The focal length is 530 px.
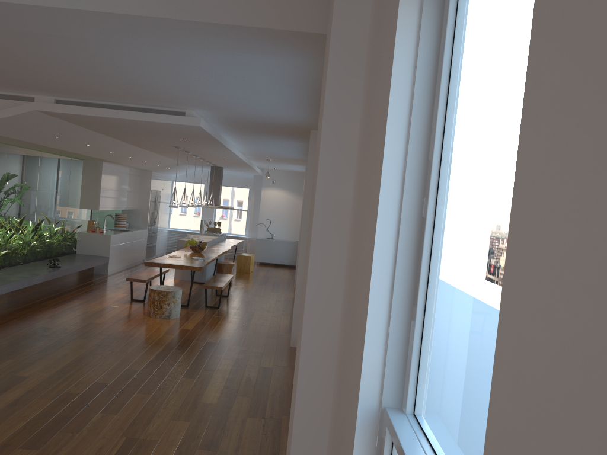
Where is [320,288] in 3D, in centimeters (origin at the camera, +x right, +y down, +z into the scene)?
(6, 21, 180)

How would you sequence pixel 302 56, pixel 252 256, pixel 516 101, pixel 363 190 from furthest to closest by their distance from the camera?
pixel 252 256
pixel 302 56
pixel 363 190
pixel 516 101

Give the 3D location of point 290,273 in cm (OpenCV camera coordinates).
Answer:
(-33, 118, 1355)

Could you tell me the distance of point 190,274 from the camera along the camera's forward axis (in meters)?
10.9

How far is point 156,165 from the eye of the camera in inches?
481

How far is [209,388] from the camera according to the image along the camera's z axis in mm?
4886

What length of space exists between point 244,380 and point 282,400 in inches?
23.2

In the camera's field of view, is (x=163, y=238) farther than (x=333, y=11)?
Yes

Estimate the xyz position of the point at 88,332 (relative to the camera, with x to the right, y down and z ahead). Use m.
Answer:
(-2.61, 1.27, 6.37)

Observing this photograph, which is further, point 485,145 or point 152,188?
point 152,188

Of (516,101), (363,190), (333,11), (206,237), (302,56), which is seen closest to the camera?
(516,101)

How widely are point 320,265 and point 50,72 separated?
3818 millimetres

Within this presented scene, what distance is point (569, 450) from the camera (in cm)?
31

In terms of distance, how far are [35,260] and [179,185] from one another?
279 inches

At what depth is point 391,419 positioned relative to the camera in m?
1.12

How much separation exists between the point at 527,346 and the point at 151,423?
4.12m

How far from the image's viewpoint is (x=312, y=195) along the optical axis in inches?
86.9

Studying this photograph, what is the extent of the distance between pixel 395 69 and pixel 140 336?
19.4 ft

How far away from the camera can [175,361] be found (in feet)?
18.2

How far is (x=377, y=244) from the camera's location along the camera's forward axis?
1177 millimetres

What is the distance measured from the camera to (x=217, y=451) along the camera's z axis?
146 inches

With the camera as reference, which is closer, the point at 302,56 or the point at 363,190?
the point at 363,190

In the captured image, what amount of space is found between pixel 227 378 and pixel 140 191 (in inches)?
348
